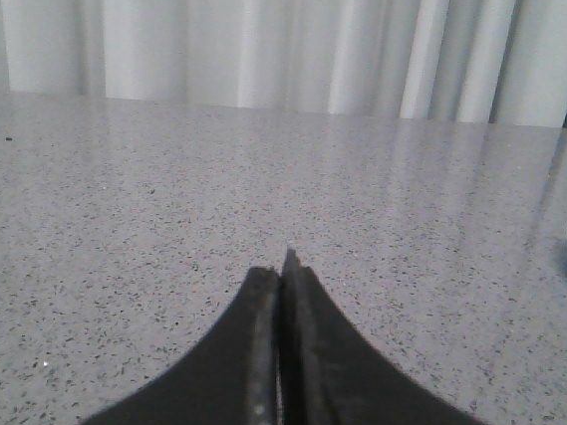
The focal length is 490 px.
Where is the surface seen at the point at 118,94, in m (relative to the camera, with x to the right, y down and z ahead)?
(-0.231, -0.166, 0.679)

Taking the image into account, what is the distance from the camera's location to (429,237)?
35.8 cm

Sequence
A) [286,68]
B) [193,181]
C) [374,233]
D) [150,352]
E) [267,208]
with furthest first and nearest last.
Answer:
1. [286,68]
2. [193,181]
3. [267,208]
4. [374,233]
5. [150,352]

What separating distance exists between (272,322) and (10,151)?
17.51 inches

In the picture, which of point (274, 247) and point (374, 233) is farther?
point (374, 233)

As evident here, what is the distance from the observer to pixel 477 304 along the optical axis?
0.935ft

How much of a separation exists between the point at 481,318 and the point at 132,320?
186 mm

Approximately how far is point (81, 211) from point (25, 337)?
0.452 feet

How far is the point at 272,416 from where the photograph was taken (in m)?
0.066

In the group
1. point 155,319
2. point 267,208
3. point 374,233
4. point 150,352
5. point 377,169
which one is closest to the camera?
point 150,352

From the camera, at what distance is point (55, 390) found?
20.5 centimetres

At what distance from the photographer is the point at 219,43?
0.666 metres

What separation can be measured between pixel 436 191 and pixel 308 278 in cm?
36.2

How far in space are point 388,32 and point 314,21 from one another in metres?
0.106

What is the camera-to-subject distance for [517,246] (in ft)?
1.170

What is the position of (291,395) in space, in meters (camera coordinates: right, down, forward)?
(0.001, 0.033, 0.091)

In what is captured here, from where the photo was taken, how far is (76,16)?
0.649 metres

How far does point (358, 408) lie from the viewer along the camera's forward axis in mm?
65

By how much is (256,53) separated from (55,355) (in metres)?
0.532

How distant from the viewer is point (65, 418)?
0.193 meters

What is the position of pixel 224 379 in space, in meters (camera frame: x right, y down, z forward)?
(-0.008, 0.024, 0.070)

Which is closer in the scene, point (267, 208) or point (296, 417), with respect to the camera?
point (296, 417)

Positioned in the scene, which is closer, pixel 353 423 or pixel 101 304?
pixel 353 423
